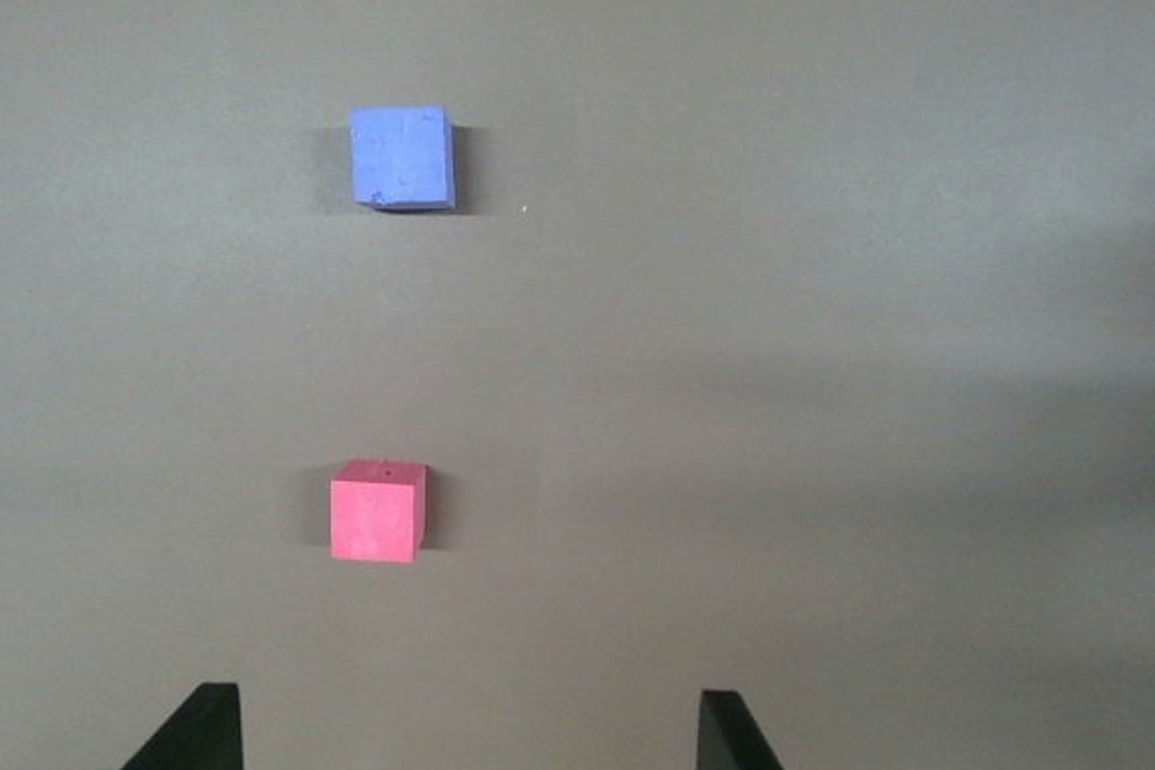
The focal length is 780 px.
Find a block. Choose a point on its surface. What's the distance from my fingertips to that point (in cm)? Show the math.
Where the fingertips would meet: at (470, 733), depth ≈ 16.4 cm
Block: at (404, 165), depth ≈ 50.7 cm
Ahead = object depth − fingertip depth = 50.7 − 16.4 = 34.3 cm
Right of the fingertips ≈ -6.5 cm
Down from the fingertips ≈ -24.2 cm
Total distance = √(ahead² + right² + down²) = √(34.3² + (-6.5)² + (-24.2)²) = 42.5 cm
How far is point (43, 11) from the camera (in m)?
0.541
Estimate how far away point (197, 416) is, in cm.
60.1
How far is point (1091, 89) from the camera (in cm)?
54.0
